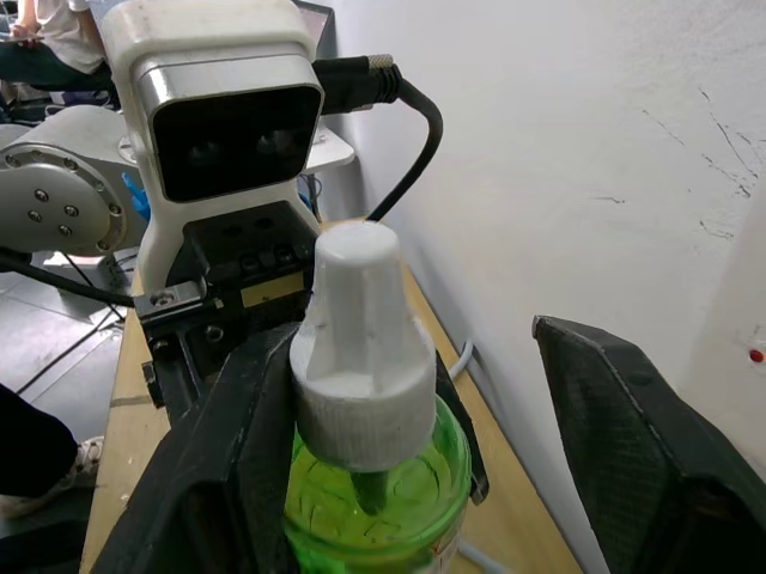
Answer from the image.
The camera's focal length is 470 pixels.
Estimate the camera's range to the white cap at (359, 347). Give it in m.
Estimated at 0.082 metres.
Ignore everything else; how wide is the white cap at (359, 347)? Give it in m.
That'd be about 0.027 metres.
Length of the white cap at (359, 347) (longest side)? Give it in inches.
It comes to about 1.9 inches.
